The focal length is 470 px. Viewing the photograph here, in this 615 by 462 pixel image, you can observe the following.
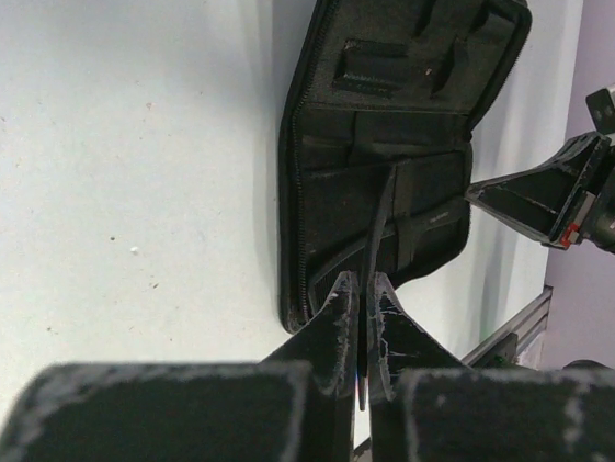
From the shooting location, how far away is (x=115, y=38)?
0.167 m

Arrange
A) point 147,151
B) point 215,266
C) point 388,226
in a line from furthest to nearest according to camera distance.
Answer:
1. point 388,226
2. point 215,266
3. point 147,151

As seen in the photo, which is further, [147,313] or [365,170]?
[365,170]

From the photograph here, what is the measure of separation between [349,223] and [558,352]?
26.60 inches

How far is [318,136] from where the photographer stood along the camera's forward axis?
240 millimetres

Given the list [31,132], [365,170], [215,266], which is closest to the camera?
[31,132]

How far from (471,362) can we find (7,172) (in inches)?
18.75

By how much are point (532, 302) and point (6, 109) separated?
704 mm

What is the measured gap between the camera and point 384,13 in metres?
0.226

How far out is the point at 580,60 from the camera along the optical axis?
0.680 metres

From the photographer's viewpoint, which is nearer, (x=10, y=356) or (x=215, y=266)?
(x=10, y=356)

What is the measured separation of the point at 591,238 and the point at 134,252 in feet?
1.121

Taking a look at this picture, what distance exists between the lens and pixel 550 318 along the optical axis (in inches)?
30.23

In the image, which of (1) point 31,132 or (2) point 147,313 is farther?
(2) point 147,313

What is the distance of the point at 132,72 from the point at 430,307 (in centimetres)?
30.7

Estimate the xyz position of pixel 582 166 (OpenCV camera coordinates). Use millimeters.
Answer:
(216, -51, 344)

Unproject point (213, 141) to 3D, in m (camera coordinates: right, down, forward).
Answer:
(-0.038, -0.038, 0.204)

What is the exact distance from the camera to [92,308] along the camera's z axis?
178 mm

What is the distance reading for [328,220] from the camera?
0.843ft

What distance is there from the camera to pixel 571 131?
70.0 cm

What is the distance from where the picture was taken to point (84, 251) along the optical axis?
0.173 metres

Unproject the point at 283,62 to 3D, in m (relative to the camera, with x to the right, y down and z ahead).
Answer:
(-0.011, -0.080, 0.226)

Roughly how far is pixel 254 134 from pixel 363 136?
0.237ft
